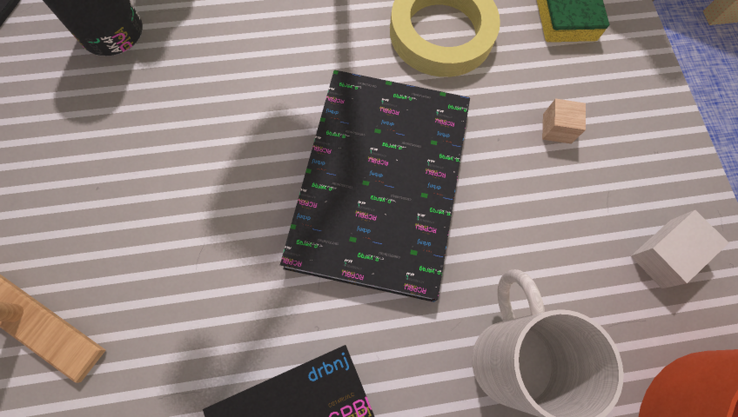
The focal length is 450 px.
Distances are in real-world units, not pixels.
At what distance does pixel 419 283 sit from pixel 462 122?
16.5cm

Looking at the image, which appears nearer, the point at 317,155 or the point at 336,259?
the point at 336,259

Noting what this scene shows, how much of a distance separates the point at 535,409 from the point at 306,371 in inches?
6.63

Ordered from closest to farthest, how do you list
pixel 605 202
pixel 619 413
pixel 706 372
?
pixel 706 372 < pixel 619 413 < pixel 605 202

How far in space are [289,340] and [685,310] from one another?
0.360 meters

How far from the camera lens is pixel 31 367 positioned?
37.5 cm

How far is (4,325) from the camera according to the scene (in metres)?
0.373

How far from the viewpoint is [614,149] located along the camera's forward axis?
1.508 feet

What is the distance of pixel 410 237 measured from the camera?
15.78 inches

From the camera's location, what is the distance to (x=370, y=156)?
1.391 feet

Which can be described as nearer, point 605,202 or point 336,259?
point 336,259

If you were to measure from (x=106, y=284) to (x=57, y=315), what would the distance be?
4.4 cm

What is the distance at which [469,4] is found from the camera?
19.30 inches

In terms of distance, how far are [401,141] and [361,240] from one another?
0.346ft

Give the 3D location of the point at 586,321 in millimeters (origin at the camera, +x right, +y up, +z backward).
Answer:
(146, -76, -301)

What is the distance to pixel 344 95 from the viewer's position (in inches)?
17.45

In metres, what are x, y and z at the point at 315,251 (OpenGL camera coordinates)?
(-0.047, -0.038, -0.394)

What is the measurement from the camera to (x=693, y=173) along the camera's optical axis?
455 millimetres

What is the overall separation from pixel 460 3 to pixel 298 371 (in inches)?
16.37

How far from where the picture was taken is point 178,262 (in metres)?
0.407

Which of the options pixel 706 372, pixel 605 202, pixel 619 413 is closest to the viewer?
pixel 706 372

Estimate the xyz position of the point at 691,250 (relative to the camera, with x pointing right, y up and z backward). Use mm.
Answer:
(283, -37, -394)

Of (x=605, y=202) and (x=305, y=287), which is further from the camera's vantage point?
(x=605, y=202)
